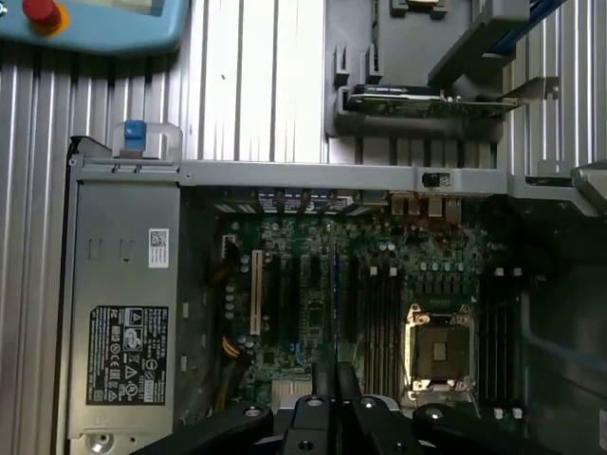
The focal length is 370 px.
The camera depth at the spot at pixel (321, 297) is 399 mm.
The z-distance from the camera to the spot at pixel (320, 61) is 427 mm.
From the viewpoint of this photo, the spot at pixel (279, 169) is 249 mm away.
The camera depth at the spot at pixel (66, 120) is 410 mm.
The distance of the spot at pixel (66, 120) from the spot at pixel (279, 169) is about 305 mm.
